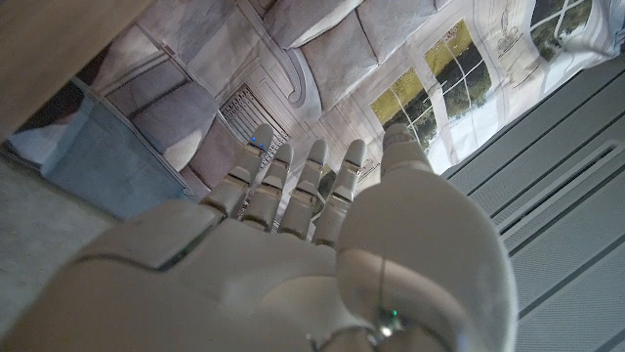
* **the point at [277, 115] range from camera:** 59.0 cm
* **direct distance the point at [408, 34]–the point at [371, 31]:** 11.0 cm
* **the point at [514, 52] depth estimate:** 66.2 cm
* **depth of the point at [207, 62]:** 50.7 cm
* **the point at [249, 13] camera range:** 47.3 cm
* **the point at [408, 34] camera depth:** 58.4 cm
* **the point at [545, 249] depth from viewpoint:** 109.7 cm
